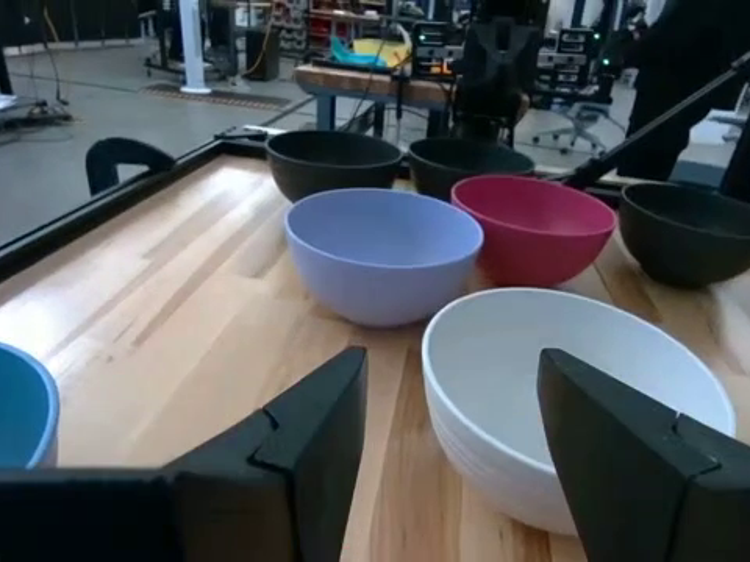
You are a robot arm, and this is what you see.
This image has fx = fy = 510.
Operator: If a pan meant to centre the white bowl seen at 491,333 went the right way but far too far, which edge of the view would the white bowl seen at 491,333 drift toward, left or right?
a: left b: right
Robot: a
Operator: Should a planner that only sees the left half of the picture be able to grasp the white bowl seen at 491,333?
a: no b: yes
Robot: a
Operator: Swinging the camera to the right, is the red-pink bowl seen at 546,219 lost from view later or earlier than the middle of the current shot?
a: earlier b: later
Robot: b
